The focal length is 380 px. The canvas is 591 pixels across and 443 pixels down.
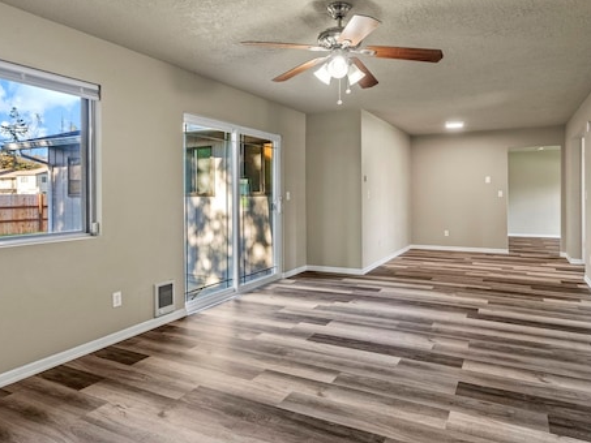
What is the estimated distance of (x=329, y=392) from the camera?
2440 millimetres

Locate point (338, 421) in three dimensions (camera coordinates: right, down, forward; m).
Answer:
(0.25, 1.09, 2.13)

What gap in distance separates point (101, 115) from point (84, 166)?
1.42 feet

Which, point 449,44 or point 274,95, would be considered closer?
point 449,44

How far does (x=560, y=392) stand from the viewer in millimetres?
2247

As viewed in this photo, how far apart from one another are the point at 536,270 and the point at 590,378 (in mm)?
3817

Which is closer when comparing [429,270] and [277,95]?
[277,95]

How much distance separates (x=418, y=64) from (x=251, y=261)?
10.4 ft

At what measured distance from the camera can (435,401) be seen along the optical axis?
225cm

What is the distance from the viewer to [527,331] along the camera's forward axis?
3249 millimetres

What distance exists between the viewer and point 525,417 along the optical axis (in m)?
2.03

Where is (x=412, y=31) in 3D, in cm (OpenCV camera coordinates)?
(92, -149, 284)

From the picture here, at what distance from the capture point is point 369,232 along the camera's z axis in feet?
19.8

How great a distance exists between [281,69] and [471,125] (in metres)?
4.50

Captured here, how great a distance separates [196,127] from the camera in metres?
4.23

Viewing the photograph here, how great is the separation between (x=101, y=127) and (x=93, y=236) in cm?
89

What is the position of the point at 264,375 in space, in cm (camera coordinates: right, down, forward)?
(-20, 105, 271)

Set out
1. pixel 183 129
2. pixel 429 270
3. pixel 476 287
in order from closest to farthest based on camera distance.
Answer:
pixel 183 129
pixel 476 287
pixel 429 270

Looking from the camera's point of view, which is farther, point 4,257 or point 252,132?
point 252,132

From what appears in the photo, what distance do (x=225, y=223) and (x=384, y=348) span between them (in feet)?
8.22

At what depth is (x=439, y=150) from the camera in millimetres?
7868

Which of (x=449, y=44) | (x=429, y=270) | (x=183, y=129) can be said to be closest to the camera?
(x=449, y=44)

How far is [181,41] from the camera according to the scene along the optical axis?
3.22 meters
